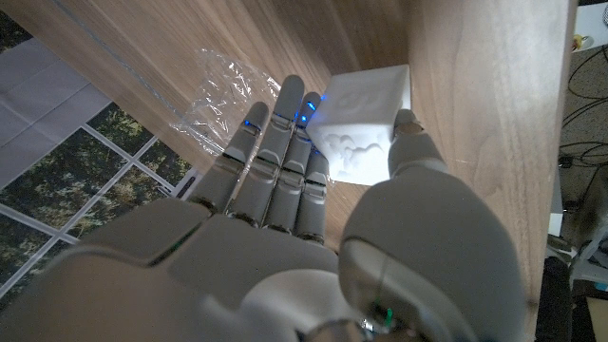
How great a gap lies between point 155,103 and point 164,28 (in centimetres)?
21.9

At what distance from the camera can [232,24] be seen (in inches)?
7.46

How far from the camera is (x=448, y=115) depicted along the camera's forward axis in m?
0.16

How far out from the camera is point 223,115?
321 mm

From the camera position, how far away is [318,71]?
18.6 cm

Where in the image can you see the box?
[366, 123]

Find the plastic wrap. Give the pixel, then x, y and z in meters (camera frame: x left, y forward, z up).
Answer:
[223, 90], at (0.108, 0.272, 0.104)

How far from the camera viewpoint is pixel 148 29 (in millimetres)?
249

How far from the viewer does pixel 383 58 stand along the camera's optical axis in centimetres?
15.3

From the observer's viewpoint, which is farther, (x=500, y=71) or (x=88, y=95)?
(x=88, y=95)

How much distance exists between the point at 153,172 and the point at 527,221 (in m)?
0.74

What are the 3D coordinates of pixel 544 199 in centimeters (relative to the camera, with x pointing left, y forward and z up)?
(-20.3, 18.1, -1.7)

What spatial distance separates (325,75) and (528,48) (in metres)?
0.13

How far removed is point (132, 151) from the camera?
0.55 meters

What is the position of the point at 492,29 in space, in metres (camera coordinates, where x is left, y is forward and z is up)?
(-0.101, 0.116, 0.075)

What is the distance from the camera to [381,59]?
0.505ft

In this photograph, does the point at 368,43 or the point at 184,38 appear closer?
the point at 368,43

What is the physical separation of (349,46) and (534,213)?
0.22 meters
